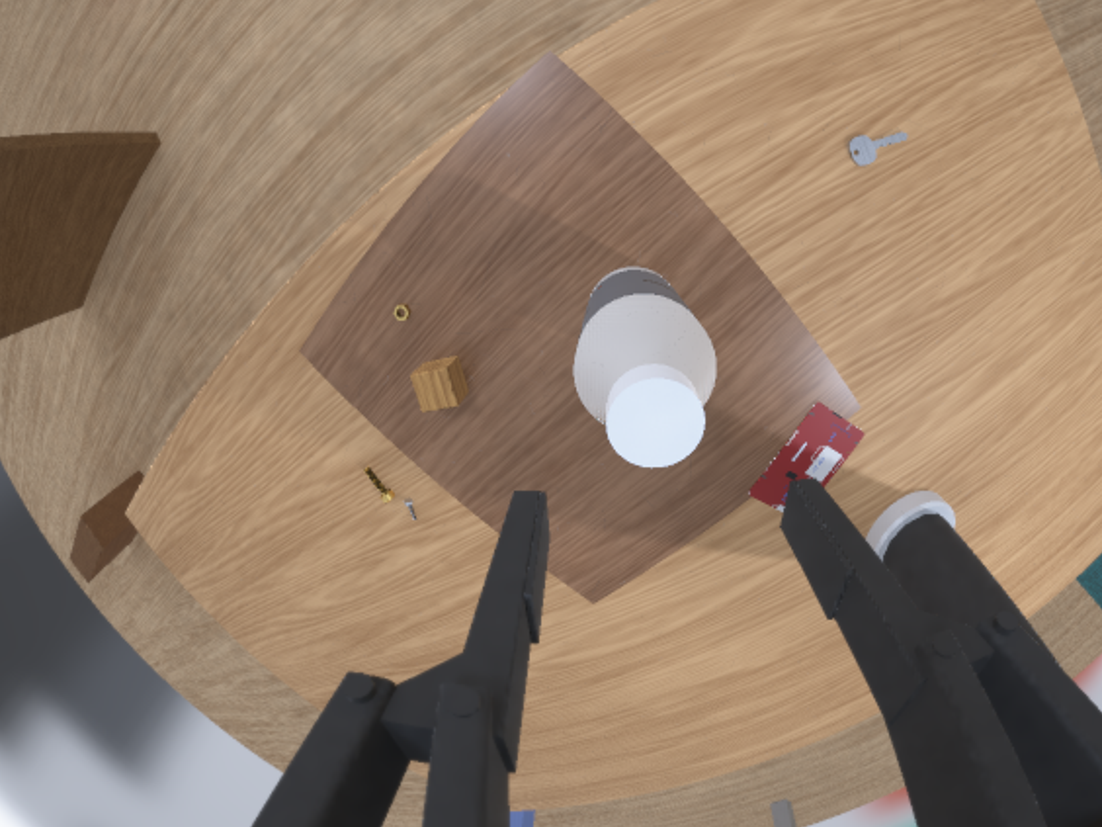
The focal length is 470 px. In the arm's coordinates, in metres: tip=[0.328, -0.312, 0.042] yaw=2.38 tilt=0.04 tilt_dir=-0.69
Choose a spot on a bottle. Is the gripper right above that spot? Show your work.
Bottle: at (649, 393)
Going straight down, the gripper lands at: (656, 432)
Error right in the picture ≈ -0.003 m
Error up in the picture ≈ 0.013 m
Picture right, in the arm's axes = (cos(yaw), sin(yaw)) = (cos(2.38), sin(2.38)) = (-0.724, 0.690)
Picture up, in the arm's axes = (-sin(yaw), cos(yaw)) = (-0.690, -0.724)
Move = error right × picture right + error up × picture up = -0.003 × (-0.724, 0.690) + 0.013 × (-0.690, -0.724) = (-0.007, -0.011) m
Target = tip + move = (0.328, -0.312) + (-0.007, -0.011) = (0.321, -0.323) m
Distance to move = √((-0.007)² + (-0.011)²) = 0.013 m
Lined up (within 0.02 m)? 0.013 < 0.02, so yes
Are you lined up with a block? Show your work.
Block: at (440, 384)
Going straight down, the gripper lands at: (656, 432)
Error right in the picture ≈ -0.118 m
Error up in the picture ≈ -0.034 m (measured parallel to the ground, though from here the point appears above the landing spot)
Picture right, in the arm's axes = (cos(yaw), sin(yaw)) = (cos(2.38), sin(2.38)) = (-0.724, 0.690)
Picture up, in the arm's axes = (-sin(yaw), cos(yaw)) = (-0.690, -0.724)
Move = error right × picture right + error up × picture up = -0.118 × (-0.724, 0.690) + (-0.034) × (-0.690, -0.724) = (0.109, -0.057) m
Target = tip + move = (0.328, -0.312) + (0.109, -0.057) = (0.437, -0.369) m
Distance to move = √(0.109² + (-0.057)²) = 0.123 m
Lined up (within 0.02 m)? 0.123 ≥ 0.02, so no
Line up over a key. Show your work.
Key: at (870, 147)
Going straight down, the gripper lands at: (656, 432)
Error right in the picture ≈ 0.153 m
Error up in the picture ≈ 0.115 m
Picture right, in the arm's axes = (cos(yaw), sin(yaw)) = (cos(2.38), sin(2.38)) = (-0.724, 0.690)
Picture up, in the arm's axes = (-sin(yaw), cos(yaw)) = (-0.690, -0.724)
Move = error right × picture right + error up × picture up = 0.153 × (-0.724, 0.690) + 0.115 × (-0.690, -0.724) = (-0.190, 0.022) m
Target = tip + move = (0.328, -0.312) + (-0.190, 0.022) = (0.138, -0.290) m
Distance to move = √((-0.190)² + 0.022²) = 0.191 m
Lined up before moving (within 0.02 m)? 0.191 ≥ 0.02, so no
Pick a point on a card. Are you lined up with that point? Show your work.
Card: at (807, 454)
Going straight down, the gripper lands at: (656, 432)
Error right in the picture ≈ 0.129 m
Error up in the picture ≈ -0.099 m
Picture right, in the arm's axes = (cos(yaw), sin(yaw)) = (cos(2.38), sin(2.38)) = (-0.724, 0.690)
Picture up, in the arm's axes = (-sin(yaw), cos(yaw)) = (-0.690, -0.724)
Move = error right × picture right + error up × picture up = 0.129 × (-0.724, 0.690) + (-0.099) × (-0.690, -0.724) = (-0.025, 0.161) m
Target = tip + move = (0.328, -0.312) + (-0.025, 0.161) = (0.303, -0.151) m
Distance to move = √((-0.025)² + 0.161²) = 0.163 m
Lined up (within 0.02 m)? 0.163 ≥ 0.02, so no
